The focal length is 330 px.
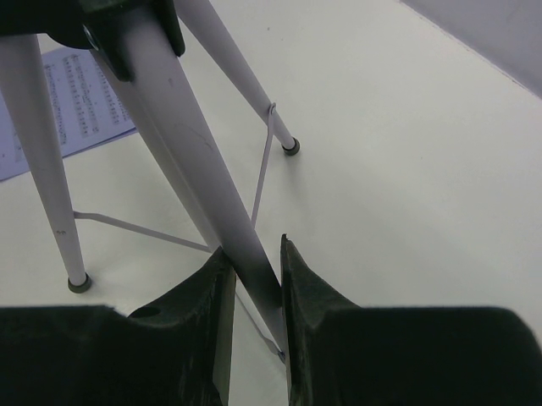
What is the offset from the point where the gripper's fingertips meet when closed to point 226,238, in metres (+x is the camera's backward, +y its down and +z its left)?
(0.032, -0.008, 0.010)

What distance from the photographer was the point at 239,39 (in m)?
0.493

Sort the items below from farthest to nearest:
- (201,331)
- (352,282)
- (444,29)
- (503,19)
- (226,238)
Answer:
1. (444,29)
2. (503,19)
3. (352,282)
4. (226,238)
5. (201,331)

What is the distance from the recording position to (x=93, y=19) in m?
0.072

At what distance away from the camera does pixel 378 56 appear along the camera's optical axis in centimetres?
46.5

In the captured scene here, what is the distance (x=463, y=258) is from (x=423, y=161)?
0.387 ft

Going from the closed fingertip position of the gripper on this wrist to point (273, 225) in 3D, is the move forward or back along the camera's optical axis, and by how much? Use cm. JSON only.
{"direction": "forward", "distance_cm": 20.3}

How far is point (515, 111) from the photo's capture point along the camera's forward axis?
1.341 ft

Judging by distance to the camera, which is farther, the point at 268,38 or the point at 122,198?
the point at 268,38

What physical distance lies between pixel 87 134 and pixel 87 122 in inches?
0.81

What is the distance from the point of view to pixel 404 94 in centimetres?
42.9

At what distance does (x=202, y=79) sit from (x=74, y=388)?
0.472 metres

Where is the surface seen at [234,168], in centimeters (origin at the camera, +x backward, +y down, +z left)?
(-38.7, -4.2, 4.6)

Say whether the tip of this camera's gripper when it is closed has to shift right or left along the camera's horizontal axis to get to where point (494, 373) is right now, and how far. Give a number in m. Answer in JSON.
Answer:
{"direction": "right", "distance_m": 0.026}

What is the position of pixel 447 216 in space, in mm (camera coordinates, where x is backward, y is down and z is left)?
(-347, 13, -183)

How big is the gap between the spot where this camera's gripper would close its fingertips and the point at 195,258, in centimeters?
20.7

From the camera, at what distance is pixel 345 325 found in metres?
0.038

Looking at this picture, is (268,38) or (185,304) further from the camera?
(268,38)

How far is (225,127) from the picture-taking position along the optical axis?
41.6 cm

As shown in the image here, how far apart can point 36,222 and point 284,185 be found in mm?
280

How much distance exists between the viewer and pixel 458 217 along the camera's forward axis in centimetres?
34.6

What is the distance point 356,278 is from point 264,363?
0.116 metres

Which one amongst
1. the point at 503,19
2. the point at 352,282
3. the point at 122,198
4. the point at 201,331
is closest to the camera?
the point at 201,331

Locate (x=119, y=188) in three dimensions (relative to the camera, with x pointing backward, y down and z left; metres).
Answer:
(-0.382, -0.019, 0.177)

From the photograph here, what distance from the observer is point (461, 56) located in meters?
0.458

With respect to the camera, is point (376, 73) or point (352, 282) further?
point (376, 73)

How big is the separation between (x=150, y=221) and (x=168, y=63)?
301mm
